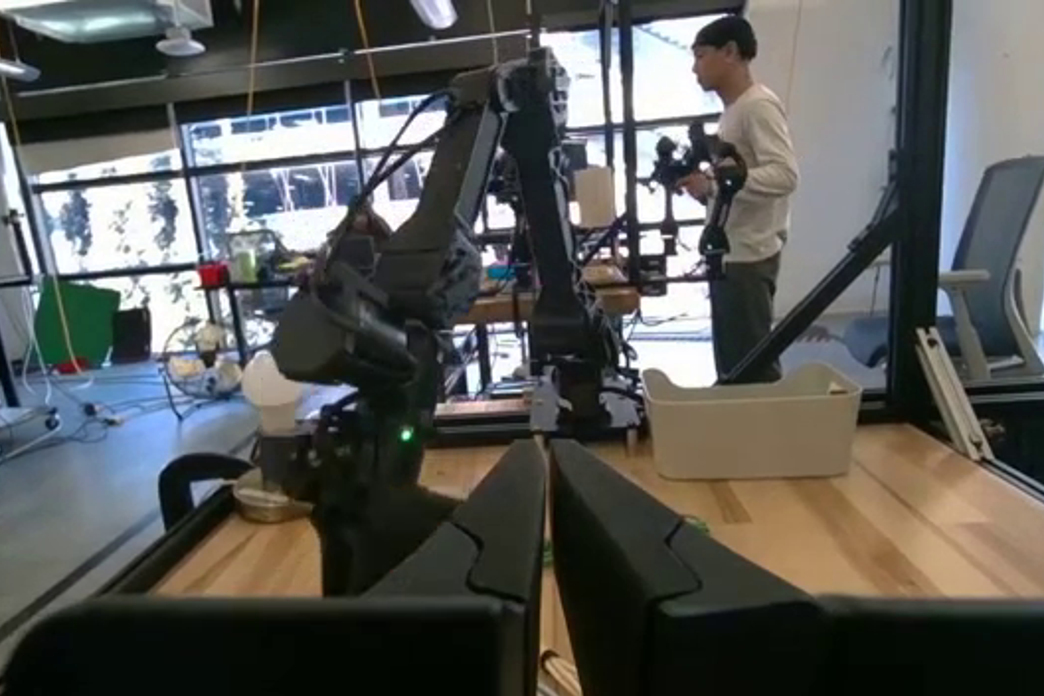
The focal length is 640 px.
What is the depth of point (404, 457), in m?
0.43
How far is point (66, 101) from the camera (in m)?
4.38
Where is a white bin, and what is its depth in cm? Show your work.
Pixel: (732, 432)
Edges: (651, 426), (856, 418)
Size in pixels = √((856 - 651)² + (426 - 418)²) = 205 px
Actual size ≈ 18.3 cm
Depth = focal length · actual size / size in pixels = 640 · 18.3 / 205 = 57.1 cm
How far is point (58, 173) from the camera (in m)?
4.43
